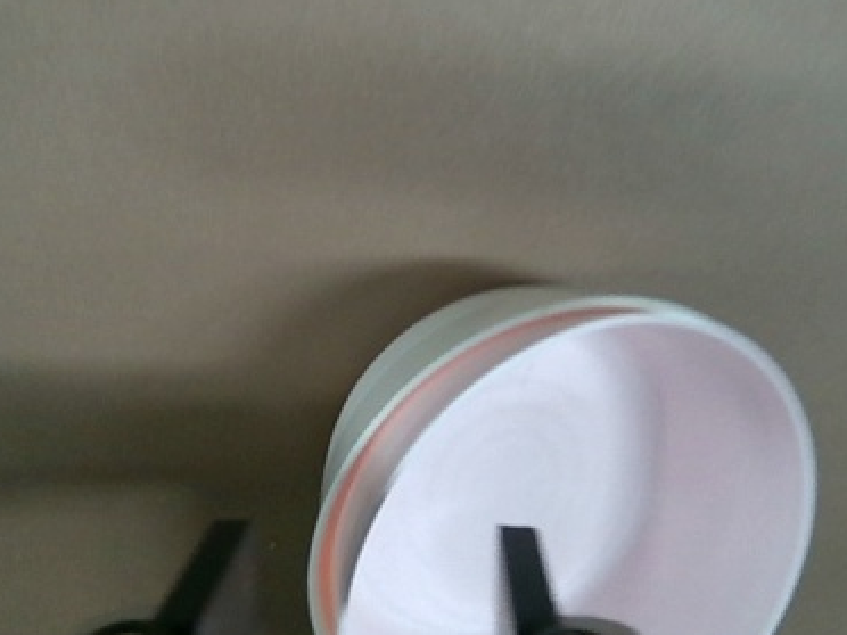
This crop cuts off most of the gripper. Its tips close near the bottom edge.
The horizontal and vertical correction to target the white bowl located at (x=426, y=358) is 1.0cm right and 4.4cm up.
